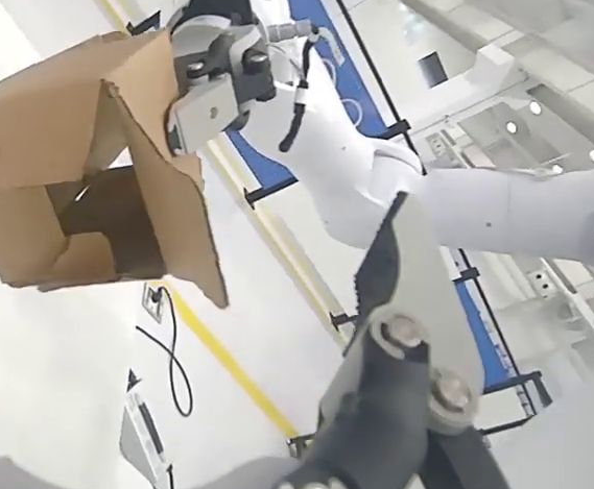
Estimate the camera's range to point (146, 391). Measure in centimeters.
Approximately 162.3 cm.
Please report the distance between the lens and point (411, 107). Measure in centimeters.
Approximately 637.6 cm.
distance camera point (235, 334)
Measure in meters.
Approximately 2.510 m.
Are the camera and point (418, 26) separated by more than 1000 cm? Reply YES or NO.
NO.
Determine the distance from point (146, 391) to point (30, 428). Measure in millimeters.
Approximately 1317 mm.
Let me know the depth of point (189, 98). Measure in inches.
Approximately 8.2 in.
